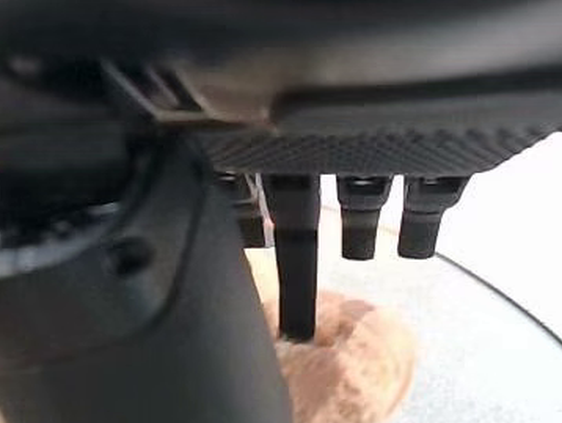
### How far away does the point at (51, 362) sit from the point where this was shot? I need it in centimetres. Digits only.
6.4

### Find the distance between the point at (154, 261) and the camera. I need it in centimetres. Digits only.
6.4

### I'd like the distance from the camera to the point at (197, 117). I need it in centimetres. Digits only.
6.5

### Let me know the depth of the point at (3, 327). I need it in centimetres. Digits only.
6.2

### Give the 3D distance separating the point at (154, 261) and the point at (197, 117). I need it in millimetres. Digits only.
20

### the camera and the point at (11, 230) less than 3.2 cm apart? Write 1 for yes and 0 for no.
0

